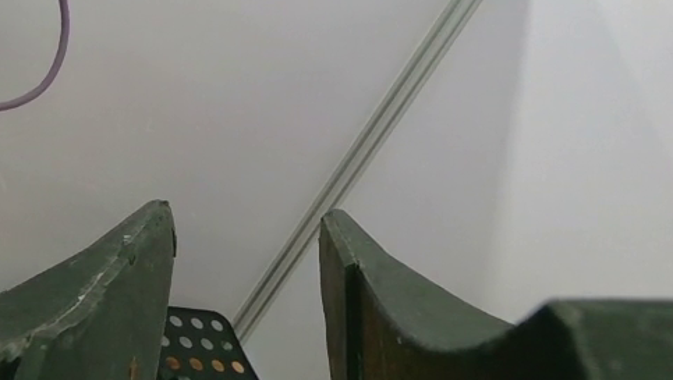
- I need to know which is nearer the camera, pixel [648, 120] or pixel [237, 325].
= pixel [648, 120]
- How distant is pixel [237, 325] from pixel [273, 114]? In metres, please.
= 0.418
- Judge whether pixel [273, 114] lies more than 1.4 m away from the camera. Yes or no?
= No.
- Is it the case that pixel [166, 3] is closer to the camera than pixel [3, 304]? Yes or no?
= No.
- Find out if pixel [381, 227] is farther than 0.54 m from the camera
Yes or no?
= Yes.
